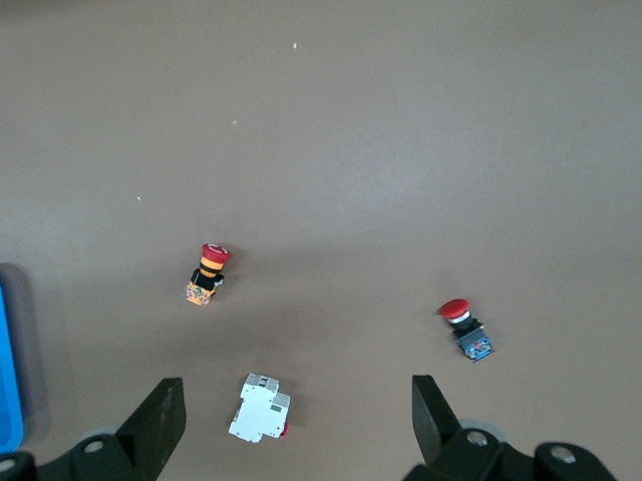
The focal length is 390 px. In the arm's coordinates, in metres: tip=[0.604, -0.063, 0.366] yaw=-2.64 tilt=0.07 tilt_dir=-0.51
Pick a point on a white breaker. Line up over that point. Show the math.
White breaker: pixel (259, 407)
Spot straight below the gripper: (323, 270)
Offset right in the picture ≈ -0.086 m
Offset up in the picture ≈ -0.175 m
Picture right, in the arm's axes = (cos(yaw), sin(yaw)) = (cos(-2.64), sin(-2.64)) = (-0.877, -0.481)
Picture up, in the arm's axes = (-sin(yaw), cos(yaw)) = (0.481, -0.877)
Move = offset right × picture right + offset up × picture up = -0.086 × (-0.877, -0.481) + (-0.175) × (0.481, -0.877) = (-0.009, 0.195) m
Target = tip + move = (0.604, -0.063) + (-0.009, 0.195) = (0.595, 0.132) m
Length of the move = √((-0.009)² + 0.195²) = 0.195 m
Lined up before moving (within 0.02 m)? 0.195 ≥ 0.02, so no
